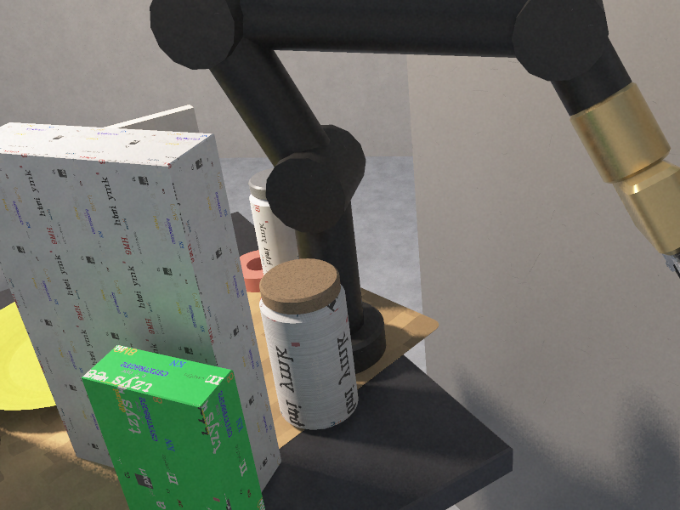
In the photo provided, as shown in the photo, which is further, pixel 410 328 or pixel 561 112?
pixel 561 112

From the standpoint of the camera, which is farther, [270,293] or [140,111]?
[140,111]

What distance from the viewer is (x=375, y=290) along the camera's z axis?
7.466ft

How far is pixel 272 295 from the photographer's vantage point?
0.588m

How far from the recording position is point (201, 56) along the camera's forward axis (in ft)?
1.895

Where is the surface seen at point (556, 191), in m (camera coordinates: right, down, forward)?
(0.278, -0.081, 0.930)

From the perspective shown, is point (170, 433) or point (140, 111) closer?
point (170, 433)

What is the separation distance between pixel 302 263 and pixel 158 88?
288.7 cm

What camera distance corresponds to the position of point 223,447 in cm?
46.7

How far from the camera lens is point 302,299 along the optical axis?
579mm

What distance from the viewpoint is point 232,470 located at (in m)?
0.481

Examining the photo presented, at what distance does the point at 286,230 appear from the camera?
770mm

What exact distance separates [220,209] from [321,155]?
0.480ft

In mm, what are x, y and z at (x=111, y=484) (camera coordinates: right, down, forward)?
(-195, 196, 621)

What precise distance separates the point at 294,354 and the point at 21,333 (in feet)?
1.295

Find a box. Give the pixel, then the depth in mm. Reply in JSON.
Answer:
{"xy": [126, 264], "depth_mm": 494}

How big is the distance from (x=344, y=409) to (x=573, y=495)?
25.52 inches

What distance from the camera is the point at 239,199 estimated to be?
2980mm
